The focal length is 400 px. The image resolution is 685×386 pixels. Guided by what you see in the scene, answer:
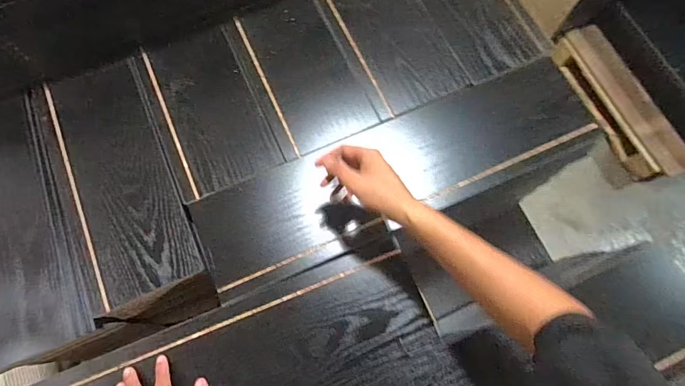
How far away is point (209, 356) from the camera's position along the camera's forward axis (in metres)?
0.582

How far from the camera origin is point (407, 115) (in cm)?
68.7

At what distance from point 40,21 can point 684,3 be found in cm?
168.9

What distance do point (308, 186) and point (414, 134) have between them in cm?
20.1

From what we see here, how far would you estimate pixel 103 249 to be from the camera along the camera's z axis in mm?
619

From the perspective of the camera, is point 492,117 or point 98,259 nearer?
point 98,259

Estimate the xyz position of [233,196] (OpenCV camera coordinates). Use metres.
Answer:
(-0.180, 0.005, 0.655)

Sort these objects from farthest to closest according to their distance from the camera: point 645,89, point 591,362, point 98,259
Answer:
point 645,89, point 98,259, point 591,362

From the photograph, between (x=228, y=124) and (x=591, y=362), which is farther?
(x=228, y=124)

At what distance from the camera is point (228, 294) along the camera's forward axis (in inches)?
24.02

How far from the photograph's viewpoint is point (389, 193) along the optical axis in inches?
19.24

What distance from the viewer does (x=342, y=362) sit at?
0.585 m

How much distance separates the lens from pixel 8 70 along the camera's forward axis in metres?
0.659

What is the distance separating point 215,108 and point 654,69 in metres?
1.407

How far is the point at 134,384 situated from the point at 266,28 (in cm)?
61.5

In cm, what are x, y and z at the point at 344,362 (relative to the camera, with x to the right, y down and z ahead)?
(0.3, 25.0, 58.6)

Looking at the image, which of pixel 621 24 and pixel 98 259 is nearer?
pixel 98 259

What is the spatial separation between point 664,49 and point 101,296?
5.607 feet

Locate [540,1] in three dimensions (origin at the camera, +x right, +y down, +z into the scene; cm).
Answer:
(68.7, -66.7, 138.4)

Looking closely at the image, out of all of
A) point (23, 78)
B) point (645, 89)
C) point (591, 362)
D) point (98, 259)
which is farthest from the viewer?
point (645, 89)

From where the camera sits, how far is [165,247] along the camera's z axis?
625mm

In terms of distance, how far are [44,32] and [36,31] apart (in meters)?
0.011

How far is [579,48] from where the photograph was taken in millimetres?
1421
